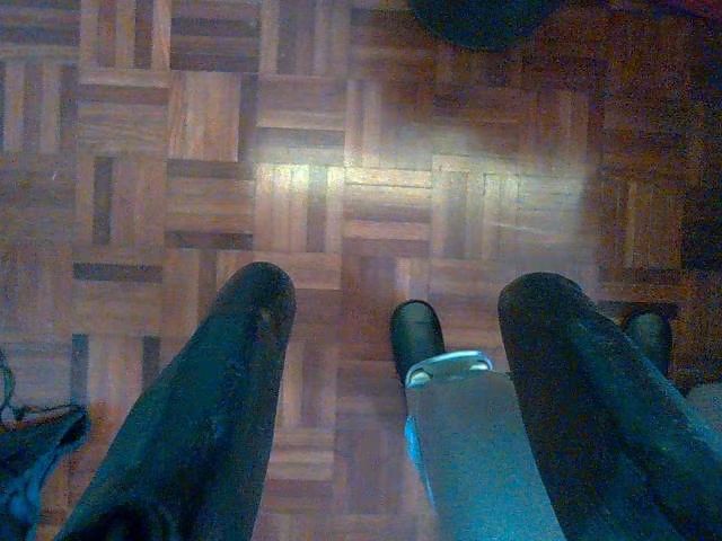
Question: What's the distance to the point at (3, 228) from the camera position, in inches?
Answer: approx. 25.4 in

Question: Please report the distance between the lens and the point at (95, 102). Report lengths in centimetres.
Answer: approx. 64.1 cm

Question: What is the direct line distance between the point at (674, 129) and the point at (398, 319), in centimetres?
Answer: approx. 48.6 cm

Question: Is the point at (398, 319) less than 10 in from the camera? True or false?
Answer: false

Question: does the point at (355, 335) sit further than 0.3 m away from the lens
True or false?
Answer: true

